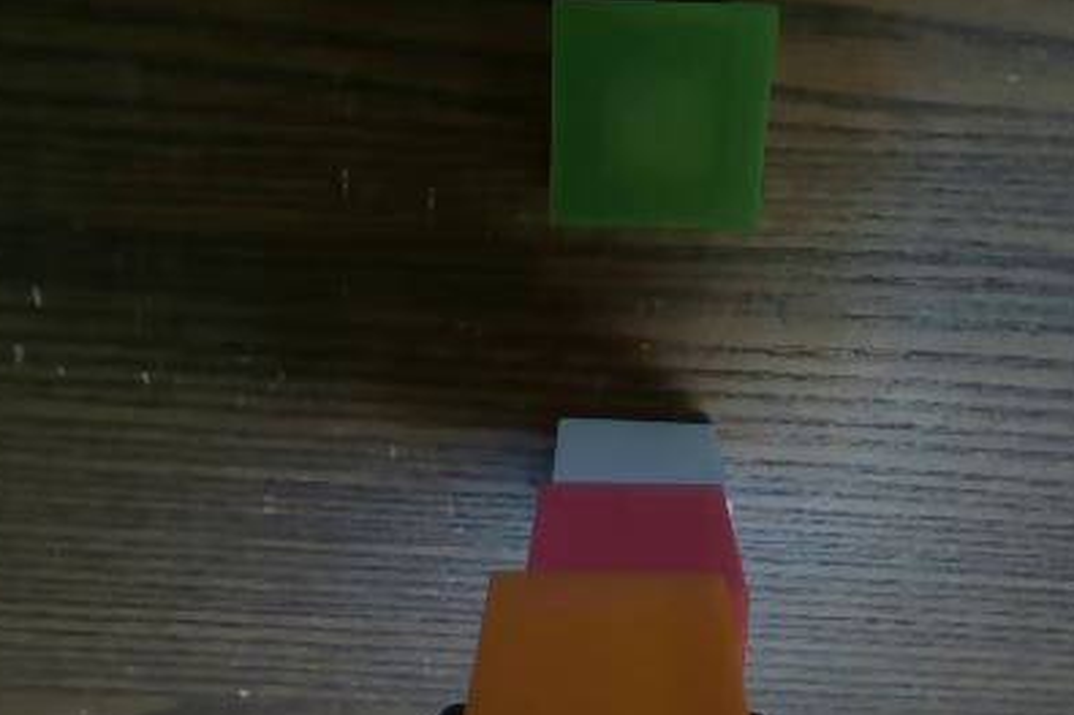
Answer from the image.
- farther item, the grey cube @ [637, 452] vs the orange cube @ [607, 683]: the grey cube
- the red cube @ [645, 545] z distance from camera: 112 mm
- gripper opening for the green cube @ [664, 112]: 26 mm
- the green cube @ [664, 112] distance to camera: 105 mm
